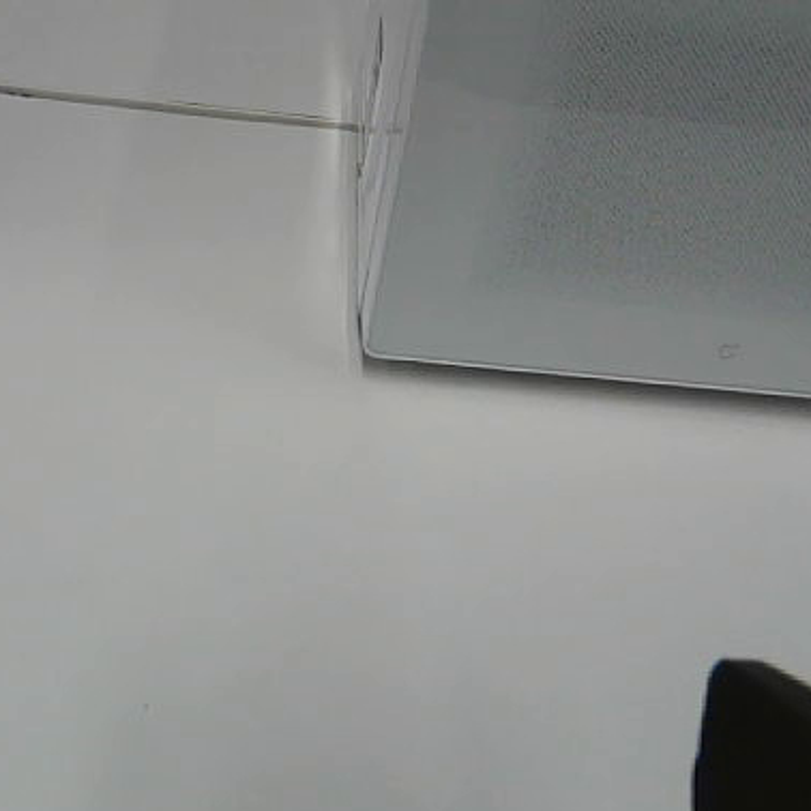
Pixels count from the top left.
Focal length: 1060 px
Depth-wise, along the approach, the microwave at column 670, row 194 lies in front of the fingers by 33.2 cm.
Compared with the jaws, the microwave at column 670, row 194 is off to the right.
